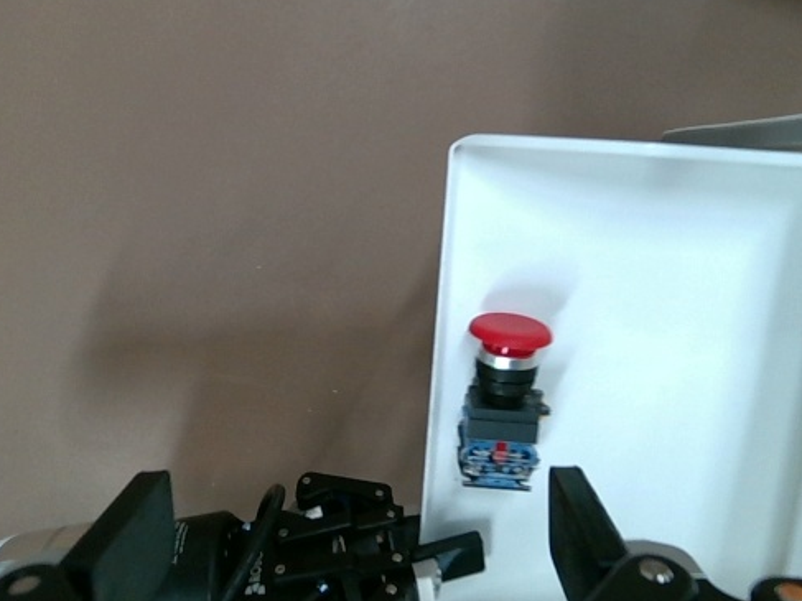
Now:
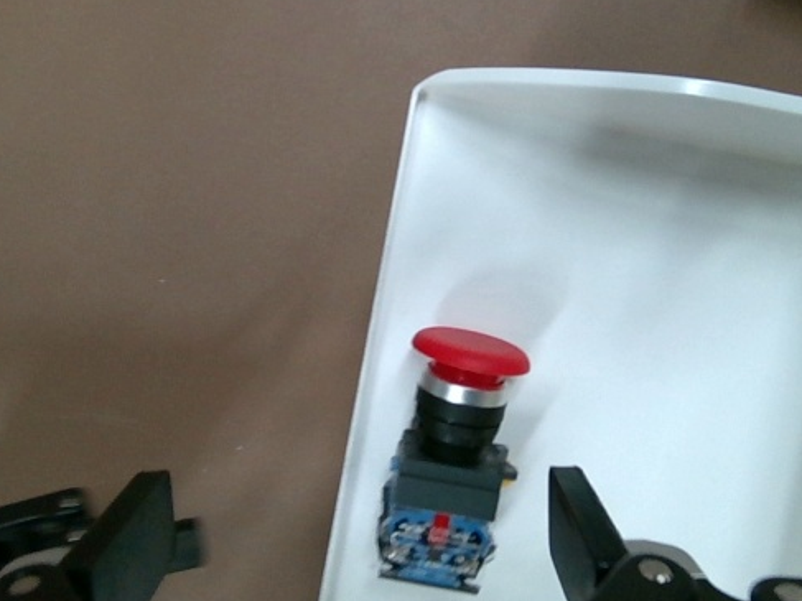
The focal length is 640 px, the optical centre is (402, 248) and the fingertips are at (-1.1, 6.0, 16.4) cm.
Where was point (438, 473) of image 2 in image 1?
[495, 416]
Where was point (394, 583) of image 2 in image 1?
[473, 489]
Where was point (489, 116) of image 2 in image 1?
[513, 153]
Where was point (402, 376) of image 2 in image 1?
[463, 348]
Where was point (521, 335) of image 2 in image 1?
[545, 312]
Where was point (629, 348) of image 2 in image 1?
[625, 314]
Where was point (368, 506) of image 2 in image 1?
[448, 439]
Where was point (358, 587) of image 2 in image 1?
[448, 493]
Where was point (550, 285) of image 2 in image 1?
[564, 275]
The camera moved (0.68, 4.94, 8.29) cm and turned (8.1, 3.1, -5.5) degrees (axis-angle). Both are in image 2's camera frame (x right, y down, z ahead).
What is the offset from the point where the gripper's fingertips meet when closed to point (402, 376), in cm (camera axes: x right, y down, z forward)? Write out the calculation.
In image 1: (463, 348)
Lens distortion: small
With the camera's turn undone = (463, 348) rotated by (-8.1, -3.1, 5.5) degrees = (415, 447)
Parallax in y = 447 − 376 = 71 px
Pixels from centre = 447 − 248 = 199 px
Depth = (focal length × move down − pixels from centre × move ahead) ÷ parallax = (640 × 4.94 − 199 × 8.29) ÷ 71 = (3161.6 − 1649.71) ÷ 71 = 1511.89 ÷ 71 = 21.3 cm
Right of the camera = (x − centre x) × depth ÷ focal length = (402 − 402) × 21.3 ÷ 640 = 0.0 cm
Down from the camera = (y − centre y) × depth ÷ focal length = (376 − 248) × 21.3 ÷ 640 = 4.3 cm
Offset = (right, down, depth) − fingertips = (0.0, 4.3, 21.3) − (-1.1, 6.0, 16.4) = (1.1, -1.7, 4.9) cm
Would closing now pinch that exact spot? no
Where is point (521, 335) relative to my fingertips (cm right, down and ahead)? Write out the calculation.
In image 1: (545, 312)
Lens distortion: small
With the camera's turn undone = (545, 312) rotated by (-8.1, -3.1, 5.5) degrees = (501, 416)
Parallax in y = 416 − 335 = 81 px
Pixels from centre = 416 − 248 = 168 px
Depth = (focal length × move down − pixels from centre × move ahead) ÷ parallax = (640 × 4.94 − 168 × 8.29) ÷ 81 = (3161.6 − 1392.72) ÷ 81 = 1768.88 ÷ 81 = 21.8 cm
Right of the camera = (x − centre x) × depth ÷ focal length = (521 − 402) × 21.8 ÷ 640 = 4.1 cm
Down from the camera = (y − centre y) × depth ÷ focal length = (335 − 248) × 21.8 ÷ 640 = 3.0 cm
Offset = (right, down, depth) − fingertips = (4.1, 3.0, 21.8) − (-1.1, 6.0, 16.4) = (5.2, -3.0, 5.4) cm
Would closing now pinch that exact spot? no
